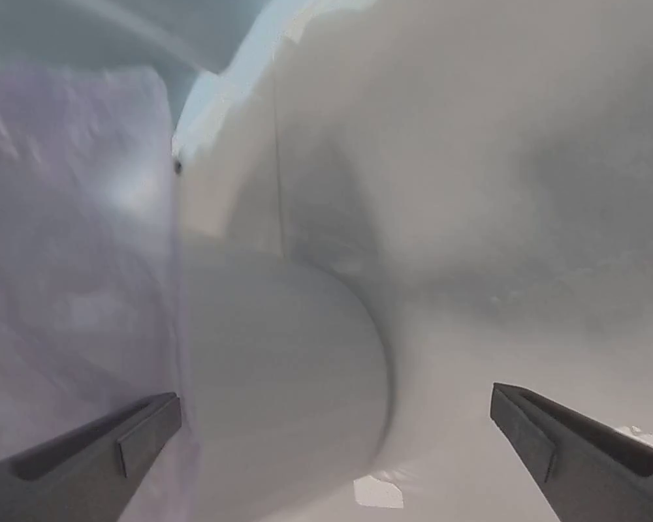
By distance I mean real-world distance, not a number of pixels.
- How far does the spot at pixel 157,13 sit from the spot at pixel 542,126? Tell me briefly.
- Just about 47.2 centimetres.
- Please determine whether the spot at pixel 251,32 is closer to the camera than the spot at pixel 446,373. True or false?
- false
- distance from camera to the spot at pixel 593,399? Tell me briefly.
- I'd estimate 12.9 centimetres.
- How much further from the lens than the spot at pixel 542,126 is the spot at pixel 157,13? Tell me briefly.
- by 18.3 centimetres
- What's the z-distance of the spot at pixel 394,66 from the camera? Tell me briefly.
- It's roughly 26.7 centimetres from the lens.
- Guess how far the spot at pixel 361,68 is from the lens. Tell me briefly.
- 29.8 centimetres or so.
